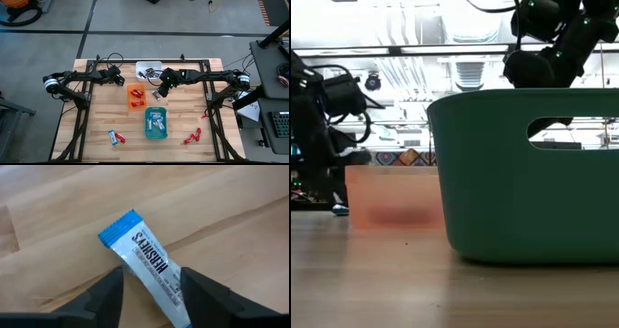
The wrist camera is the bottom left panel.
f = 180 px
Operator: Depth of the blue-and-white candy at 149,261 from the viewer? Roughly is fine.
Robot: Approximately 121 millimeters
